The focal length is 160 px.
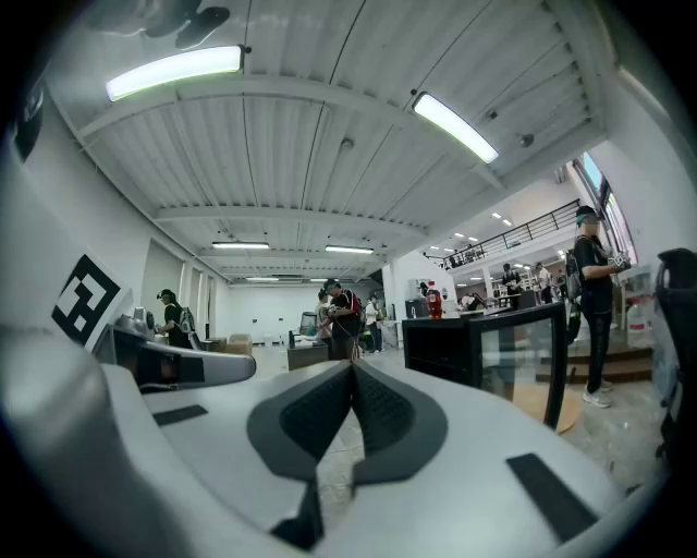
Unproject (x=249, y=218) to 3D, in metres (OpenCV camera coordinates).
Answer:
(-1.615, -0.946, 2.272)

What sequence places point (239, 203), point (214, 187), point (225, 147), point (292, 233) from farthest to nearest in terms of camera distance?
point (292, 233) → point (239, 203) → point (214, 187) → point (225, 147)

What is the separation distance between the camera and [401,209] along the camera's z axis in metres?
2.796

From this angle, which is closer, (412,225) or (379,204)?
(379,204)

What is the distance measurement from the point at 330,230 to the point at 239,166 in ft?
6.724

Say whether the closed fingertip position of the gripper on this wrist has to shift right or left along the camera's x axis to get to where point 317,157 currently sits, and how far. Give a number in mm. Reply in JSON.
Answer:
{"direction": "left", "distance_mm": 392}

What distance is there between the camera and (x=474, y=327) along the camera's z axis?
391 millimetres

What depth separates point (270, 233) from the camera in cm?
313.4

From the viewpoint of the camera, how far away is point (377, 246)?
14.304ft

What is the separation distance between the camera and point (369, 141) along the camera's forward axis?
146.7cm

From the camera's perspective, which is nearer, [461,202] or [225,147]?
[225,147]

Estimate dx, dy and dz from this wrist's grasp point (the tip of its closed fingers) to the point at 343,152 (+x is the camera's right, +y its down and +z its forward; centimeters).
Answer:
(-9.1, -147.8, 148.2)

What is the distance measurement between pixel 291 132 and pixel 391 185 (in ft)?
4.918

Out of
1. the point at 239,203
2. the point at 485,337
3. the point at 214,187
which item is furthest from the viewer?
the point at 239,203

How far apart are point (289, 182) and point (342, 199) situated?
85.3 centimetres

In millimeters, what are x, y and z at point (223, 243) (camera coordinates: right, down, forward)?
(-2467, -669, 2659)

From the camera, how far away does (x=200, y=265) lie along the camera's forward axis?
12.117 feet

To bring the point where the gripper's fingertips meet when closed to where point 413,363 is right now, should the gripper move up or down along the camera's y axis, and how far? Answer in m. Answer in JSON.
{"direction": "down", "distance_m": 0.335}

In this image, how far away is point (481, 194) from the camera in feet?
7.327

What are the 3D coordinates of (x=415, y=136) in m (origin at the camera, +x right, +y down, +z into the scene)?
(0.686, -1.541, 1.398)

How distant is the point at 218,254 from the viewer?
3403mm

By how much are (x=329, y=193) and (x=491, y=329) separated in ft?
8.051

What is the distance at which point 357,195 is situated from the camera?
235.7 centimetres

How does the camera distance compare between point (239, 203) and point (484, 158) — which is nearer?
point (484, 158)

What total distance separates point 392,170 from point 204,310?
5.754 m

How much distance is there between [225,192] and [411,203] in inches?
114.61

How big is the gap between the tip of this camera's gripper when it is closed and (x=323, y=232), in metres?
3.469
